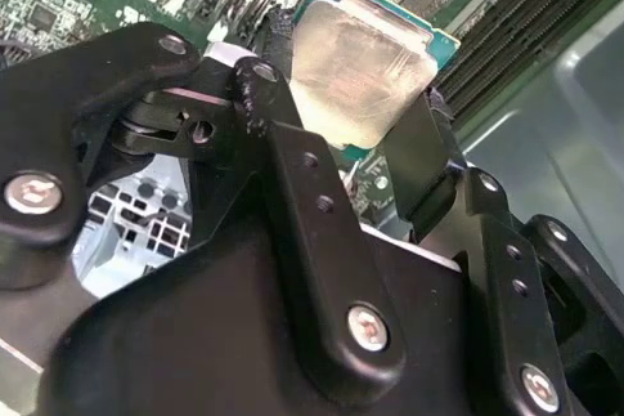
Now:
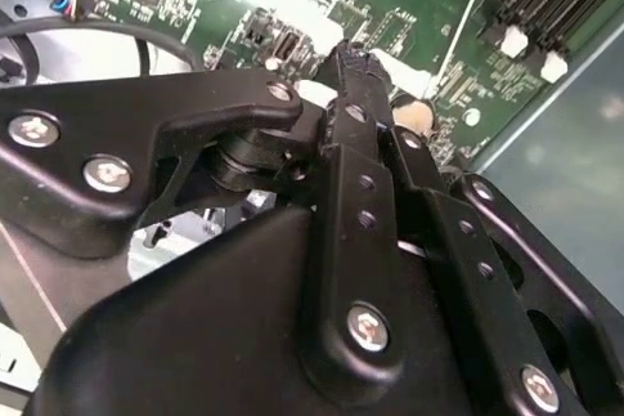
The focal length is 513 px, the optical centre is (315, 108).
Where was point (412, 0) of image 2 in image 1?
hidden
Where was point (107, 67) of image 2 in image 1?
hidden
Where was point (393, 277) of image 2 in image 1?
on the gripper
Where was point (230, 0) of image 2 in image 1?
hidden
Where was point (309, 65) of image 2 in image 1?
hidden
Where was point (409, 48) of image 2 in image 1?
hidden
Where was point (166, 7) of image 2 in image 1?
hidden
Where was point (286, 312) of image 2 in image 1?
on the gripper
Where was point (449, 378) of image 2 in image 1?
on the gripper
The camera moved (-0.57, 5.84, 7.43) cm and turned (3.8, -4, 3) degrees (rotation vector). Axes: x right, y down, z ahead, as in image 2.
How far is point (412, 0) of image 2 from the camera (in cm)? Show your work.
Match in image 1: hidden, so can't triangulate
Estimated depth ≈ 20.2 cm
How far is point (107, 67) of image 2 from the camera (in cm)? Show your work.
Match in image 1: hidden, so can't triangulate
Estimated depth ≈ 23.9 cm
